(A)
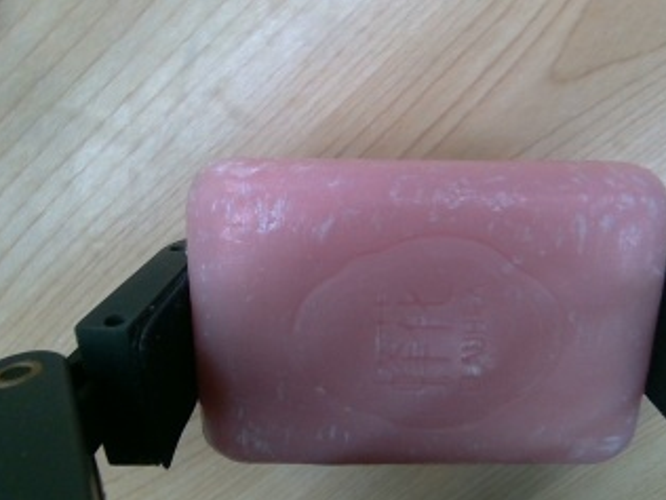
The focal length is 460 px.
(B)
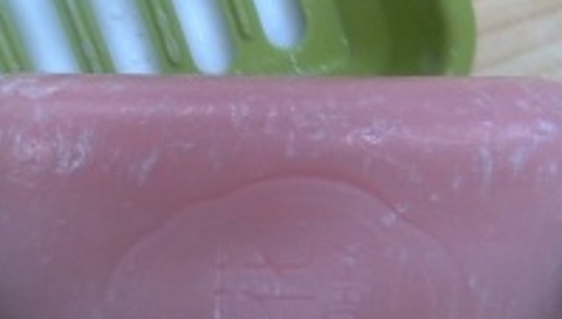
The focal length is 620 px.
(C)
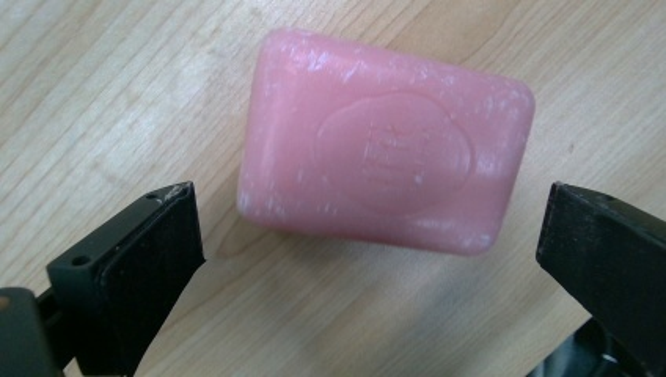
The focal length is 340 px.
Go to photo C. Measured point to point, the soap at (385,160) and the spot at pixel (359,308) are 0.068 meters apart.
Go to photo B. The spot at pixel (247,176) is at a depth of 0.067 meters.
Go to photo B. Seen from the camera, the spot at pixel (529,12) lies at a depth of 0.167 meters.
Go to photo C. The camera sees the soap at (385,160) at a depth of 0.085 meters.
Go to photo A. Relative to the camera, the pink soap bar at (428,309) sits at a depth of 0.065 meters.
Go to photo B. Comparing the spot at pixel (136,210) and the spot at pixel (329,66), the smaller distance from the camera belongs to the spot at pixel (136,210).
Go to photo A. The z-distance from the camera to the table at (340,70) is 0.108 meters.
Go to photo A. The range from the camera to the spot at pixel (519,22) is 0.103 meters.
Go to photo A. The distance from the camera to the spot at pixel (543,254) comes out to 0.062 meters.
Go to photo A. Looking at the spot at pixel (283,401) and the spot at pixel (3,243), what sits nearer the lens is the spot at pixel (283,401).
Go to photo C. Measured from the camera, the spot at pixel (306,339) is 0.128 meters away.
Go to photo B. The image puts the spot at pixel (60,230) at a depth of 0.065 meters.
